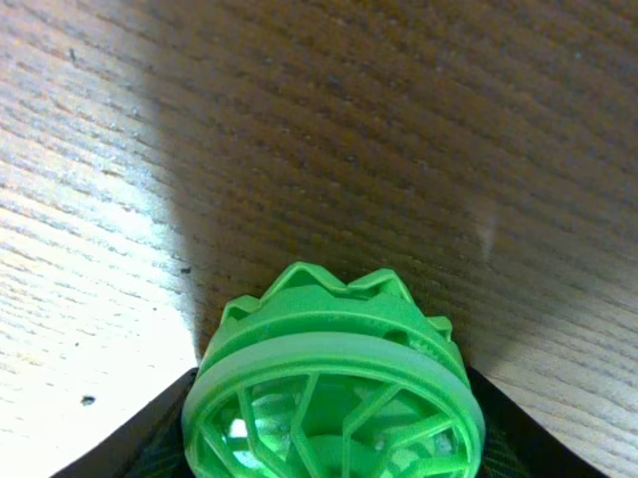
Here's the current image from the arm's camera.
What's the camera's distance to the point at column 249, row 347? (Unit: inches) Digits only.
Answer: 2.8
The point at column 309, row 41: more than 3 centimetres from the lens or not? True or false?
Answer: true
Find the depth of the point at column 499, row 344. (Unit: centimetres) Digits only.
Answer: 8.9
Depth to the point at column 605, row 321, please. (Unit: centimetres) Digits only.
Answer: 8.5
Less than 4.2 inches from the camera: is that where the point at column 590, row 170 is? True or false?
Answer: true
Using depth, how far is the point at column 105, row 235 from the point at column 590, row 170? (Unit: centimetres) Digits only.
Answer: 8.5
